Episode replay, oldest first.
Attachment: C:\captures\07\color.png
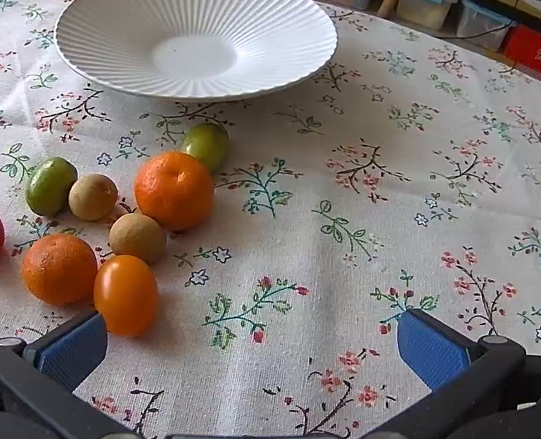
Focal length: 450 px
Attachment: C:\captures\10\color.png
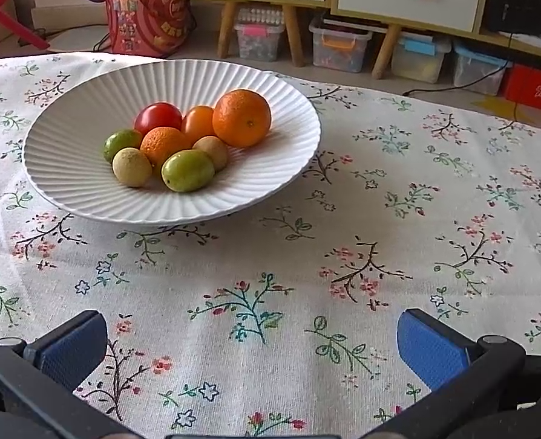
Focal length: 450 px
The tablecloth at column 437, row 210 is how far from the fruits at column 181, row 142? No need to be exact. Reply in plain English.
The segment joining the fruits at column 181, row 142 and the tablecloth at column 437, row 210 has a length of 7 inches.
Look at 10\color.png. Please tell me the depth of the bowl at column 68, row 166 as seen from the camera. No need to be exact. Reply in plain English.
Along the camera's viewing axis, the bowl at column 68, row 166 is 11 inches out.
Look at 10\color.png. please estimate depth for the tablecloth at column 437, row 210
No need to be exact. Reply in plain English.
The tablecloth at column 437, row 210 lies at roughly 12 inches from the camera.
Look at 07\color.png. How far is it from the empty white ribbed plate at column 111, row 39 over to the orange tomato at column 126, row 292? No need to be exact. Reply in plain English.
The empty white ribbed plate at column 111, row 39 and the orange tomato at column 126, row 292 sit about 9 inches from each other.
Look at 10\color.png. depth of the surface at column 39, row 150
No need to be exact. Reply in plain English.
From the lens, the surface at column 39, row 150 is about 11 inches away.
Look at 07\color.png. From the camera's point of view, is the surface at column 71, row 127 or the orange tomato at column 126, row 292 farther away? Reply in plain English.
Between the surface at column 71, row 127 and the orange tomato at column 126, row 292, the one that lies farther from the camera is the surface at column 71, row 127.
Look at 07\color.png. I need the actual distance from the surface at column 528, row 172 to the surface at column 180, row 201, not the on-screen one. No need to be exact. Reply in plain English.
The direct distance between the surface at column 528, row 172 and the surface at column 180, row 201 works out to 11 inches.
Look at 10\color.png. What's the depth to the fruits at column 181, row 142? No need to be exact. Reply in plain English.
Measured from the camera, the fruits at column 181, row 142 are 12 inches away.
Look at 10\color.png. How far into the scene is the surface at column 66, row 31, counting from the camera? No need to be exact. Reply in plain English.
The picture puts the surface at column 66, row 31 at a depth of 56 inches.
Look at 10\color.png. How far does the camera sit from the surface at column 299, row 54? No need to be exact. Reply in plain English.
Seen from the camera, the surface at column 299, row 54 lies at a depth of 47 inches.
